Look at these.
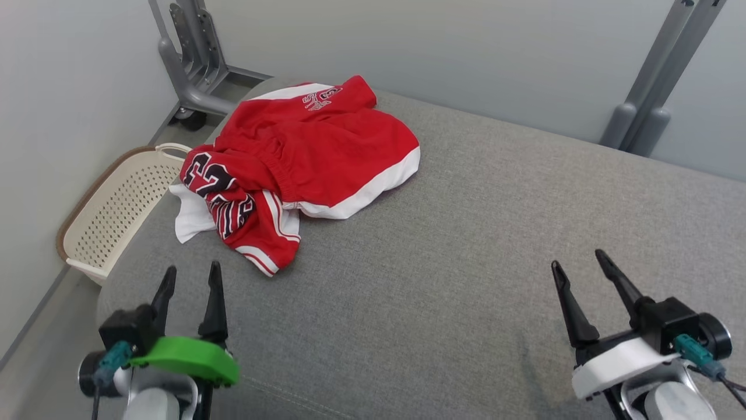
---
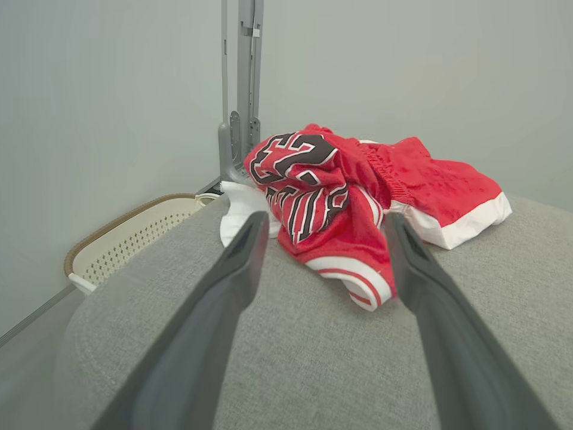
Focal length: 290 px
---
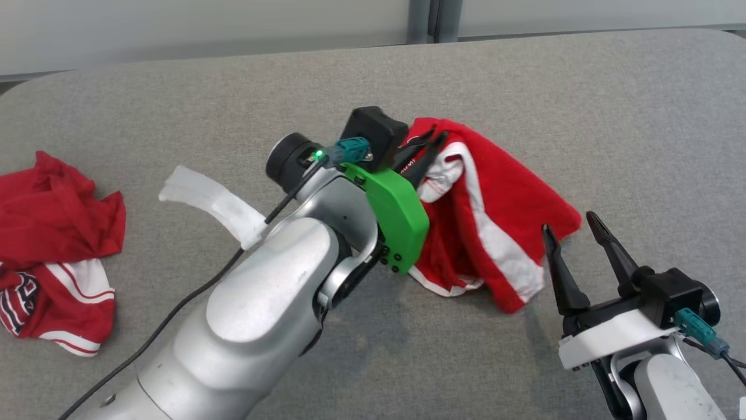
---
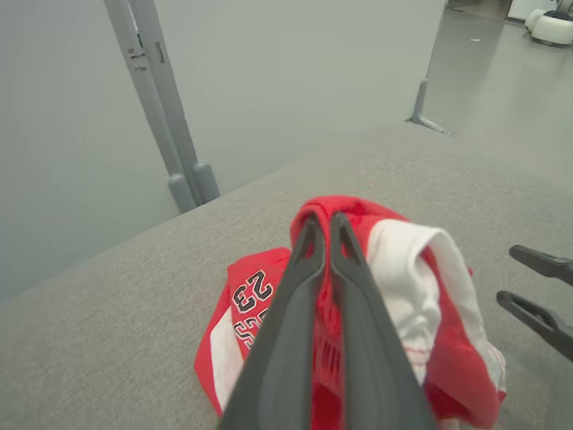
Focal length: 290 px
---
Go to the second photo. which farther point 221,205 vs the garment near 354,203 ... point 221,205
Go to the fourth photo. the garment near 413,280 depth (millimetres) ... 80
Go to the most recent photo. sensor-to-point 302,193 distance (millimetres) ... 420
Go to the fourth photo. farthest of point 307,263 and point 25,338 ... point 25,338
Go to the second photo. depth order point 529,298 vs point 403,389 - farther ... point 529,298
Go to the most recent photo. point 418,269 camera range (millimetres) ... 86
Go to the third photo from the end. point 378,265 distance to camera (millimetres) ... 214
